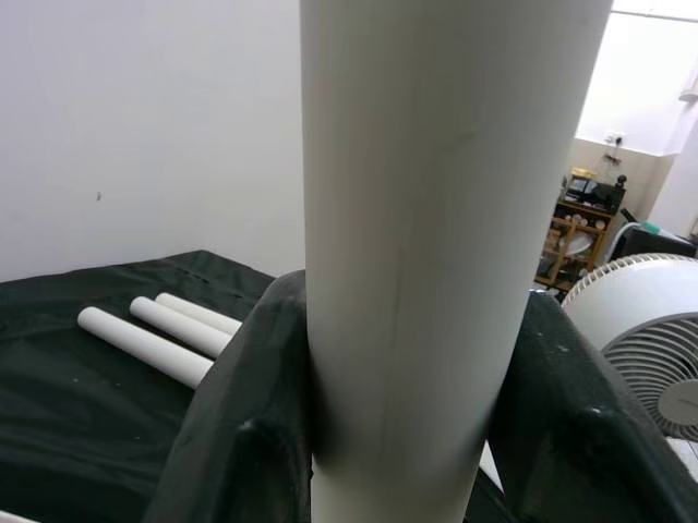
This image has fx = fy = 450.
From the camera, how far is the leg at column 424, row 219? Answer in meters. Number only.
0.054
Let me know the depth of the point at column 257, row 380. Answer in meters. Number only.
0.058
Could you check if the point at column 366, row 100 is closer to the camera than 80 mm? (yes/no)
yes
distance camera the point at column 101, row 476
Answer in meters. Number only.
0.331
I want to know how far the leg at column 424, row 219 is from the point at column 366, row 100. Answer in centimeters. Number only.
1.7
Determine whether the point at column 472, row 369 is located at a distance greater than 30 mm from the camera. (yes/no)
yes
